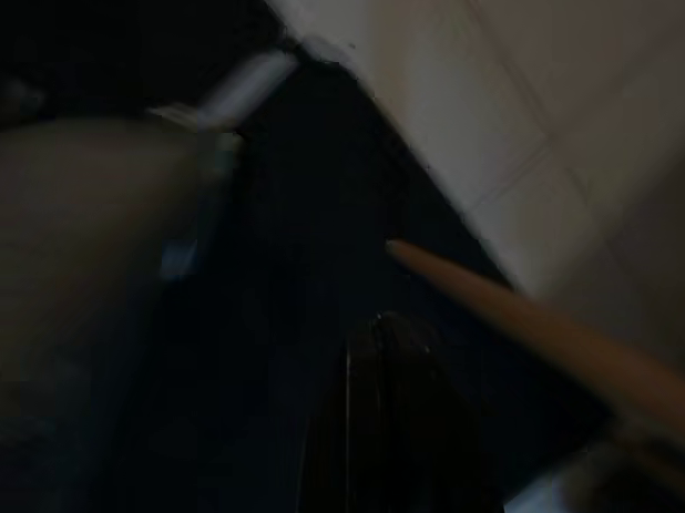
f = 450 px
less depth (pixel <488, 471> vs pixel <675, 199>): Pixel <488, 471>.
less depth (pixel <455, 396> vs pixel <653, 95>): Pixel <455, 396>.
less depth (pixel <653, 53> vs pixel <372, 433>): Pixel <372, 433>.
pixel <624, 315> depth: 902 mm.
